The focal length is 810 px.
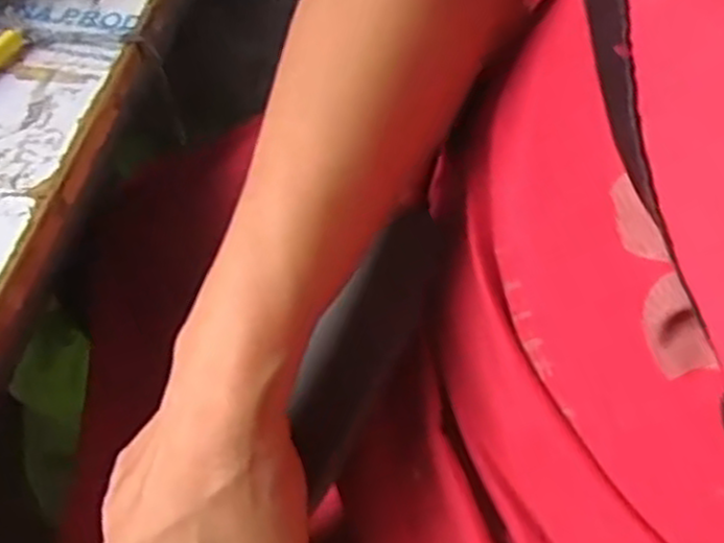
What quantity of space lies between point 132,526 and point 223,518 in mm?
39

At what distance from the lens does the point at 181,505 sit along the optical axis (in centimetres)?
28.0

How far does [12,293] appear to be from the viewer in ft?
1.253

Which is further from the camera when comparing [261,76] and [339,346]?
[261,76]

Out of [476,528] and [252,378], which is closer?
[252,378]

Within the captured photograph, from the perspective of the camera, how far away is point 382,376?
336 millimetres

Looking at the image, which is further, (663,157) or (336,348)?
(336,348)

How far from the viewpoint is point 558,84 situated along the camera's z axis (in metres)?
0.275

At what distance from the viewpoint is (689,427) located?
0.232 metres

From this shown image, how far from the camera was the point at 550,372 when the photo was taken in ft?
0.932

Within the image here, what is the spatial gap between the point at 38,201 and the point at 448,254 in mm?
208

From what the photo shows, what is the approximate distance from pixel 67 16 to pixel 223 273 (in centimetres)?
27.1

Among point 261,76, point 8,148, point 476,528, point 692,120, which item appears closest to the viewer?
point 692,120

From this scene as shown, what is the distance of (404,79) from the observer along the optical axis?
0.961ft

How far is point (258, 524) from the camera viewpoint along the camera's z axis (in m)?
0.280

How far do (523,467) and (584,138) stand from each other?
0.421ft

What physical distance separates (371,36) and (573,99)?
2.87 inches

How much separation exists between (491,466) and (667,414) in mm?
101

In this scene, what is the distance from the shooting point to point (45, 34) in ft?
1.534

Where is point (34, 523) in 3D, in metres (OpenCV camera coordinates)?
(-0.325, 0.251, 0.798)

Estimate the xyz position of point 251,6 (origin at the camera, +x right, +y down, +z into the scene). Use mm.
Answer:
(-110, -263, 802)

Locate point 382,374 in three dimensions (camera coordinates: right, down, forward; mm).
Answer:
(9, 43, 336)

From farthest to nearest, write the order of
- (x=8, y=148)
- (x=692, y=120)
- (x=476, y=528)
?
(x=8, y=148), (x=476, y=528), (x=692, y=120)
